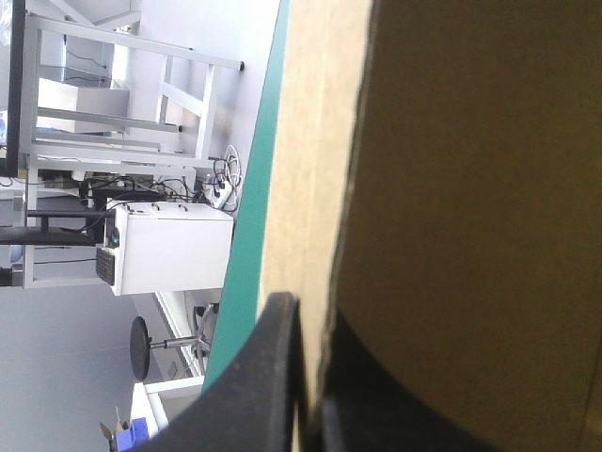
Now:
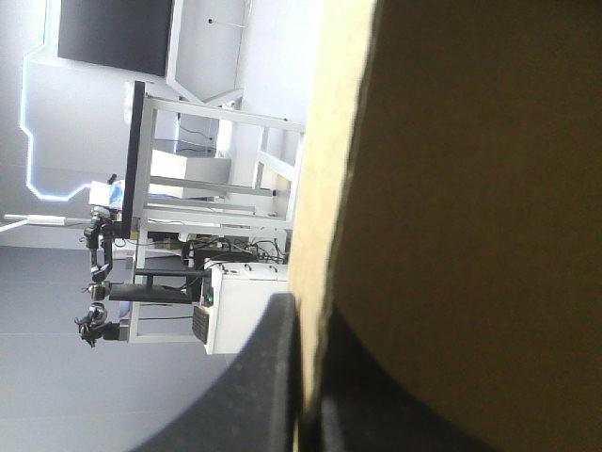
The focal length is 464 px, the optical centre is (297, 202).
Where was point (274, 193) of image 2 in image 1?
[180, 129]
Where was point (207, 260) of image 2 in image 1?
[109, 200]
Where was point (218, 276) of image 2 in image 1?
[123, 216]
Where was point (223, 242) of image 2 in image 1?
[126, 181]
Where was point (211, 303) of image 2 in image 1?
[116, 245]
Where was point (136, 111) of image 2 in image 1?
[16, 31]
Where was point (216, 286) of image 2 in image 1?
[122, 227]
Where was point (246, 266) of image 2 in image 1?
[154, 205]
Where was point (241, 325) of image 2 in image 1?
[150, 265]
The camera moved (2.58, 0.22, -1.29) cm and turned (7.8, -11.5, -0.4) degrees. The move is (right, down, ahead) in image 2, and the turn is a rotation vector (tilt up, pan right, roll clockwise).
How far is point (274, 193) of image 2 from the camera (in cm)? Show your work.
Match in image 1: (180, 129)
Lens distortion: small
Corrected for the turn = (180, 129) rotated by (-7.8, 11.5, 0.4) degrees = (277, 194)
Disparity in x = 277 - 274 = 3 px, too small to triangulate
Depth by eye: about 346.1 cm
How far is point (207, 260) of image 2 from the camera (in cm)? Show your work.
Match in image 1: (109, 200)
Lens distortion: small
Corrected for the turn = (109, 200) rotated by (-7.8, 11.5, 0.4) degrees = (209, 261)
Disparity in x = 209 - 207 = 2 px, too small to triangulate
Depth by eye: about 295.5 cm
